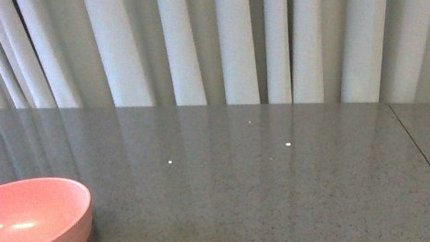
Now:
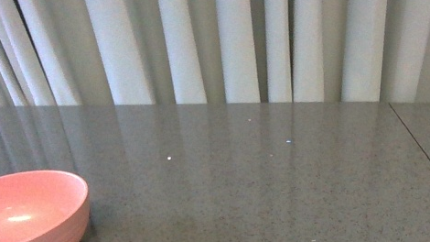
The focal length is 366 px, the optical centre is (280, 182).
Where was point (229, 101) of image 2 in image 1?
[229, 102]
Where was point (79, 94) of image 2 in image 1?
[79, 97]
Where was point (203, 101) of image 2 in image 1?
[203, 102]
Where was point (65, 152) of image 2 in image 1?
[67, 156]
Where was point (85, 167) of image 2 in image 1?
[87, 171]
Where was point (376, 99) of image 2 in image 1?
[375, 100]
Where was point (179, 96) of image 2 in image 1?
[180, 98]
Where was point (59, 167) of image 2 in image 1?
[61, 172]
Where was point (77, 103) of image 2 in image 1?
[77, 105]
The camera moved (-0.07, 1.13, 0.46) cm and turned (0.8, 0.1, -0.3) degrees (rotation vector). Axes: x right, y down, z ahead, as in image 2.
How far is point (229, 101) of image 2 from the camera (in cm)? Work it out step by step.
In image 1: (229, 102)
Lens distortion: small
With the camera's turn undone = (229, 102) rotated by (-0.8, -0.1, 0.3) degrees = (229, 107)
Parallax in y = 107 − 101 = 6 px, too small to triangulate
Estimated depth ≈ 72.3 cm
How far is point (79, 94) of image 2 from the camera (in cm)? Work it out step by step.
In image 1: (79, 97)
Lens distortion: small
With the camera's turn undone = (79, 97) rotated by (-0.8, -0.1, 0.3) degrees = (79, 101)
Parallax in y = 101 − 94 = 7 px, too small to triangulate
Estimated depth ≈ 72.6 cm
